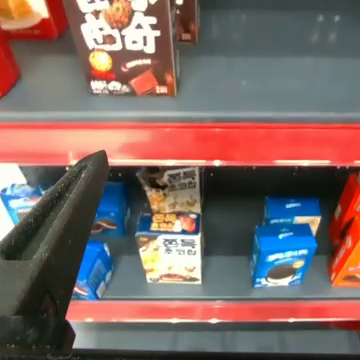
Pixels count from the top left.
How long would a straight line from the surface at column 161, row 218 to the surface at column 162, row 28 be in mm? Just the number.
297
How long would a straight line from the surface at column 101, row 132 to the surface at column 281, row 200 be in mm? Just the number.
352
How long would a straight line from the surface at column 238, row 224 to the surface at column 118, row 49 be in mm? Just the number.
463
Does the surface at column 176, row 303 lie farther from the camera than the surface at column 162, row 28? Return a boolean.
True
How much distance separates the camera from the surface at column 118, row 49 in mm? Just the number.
287
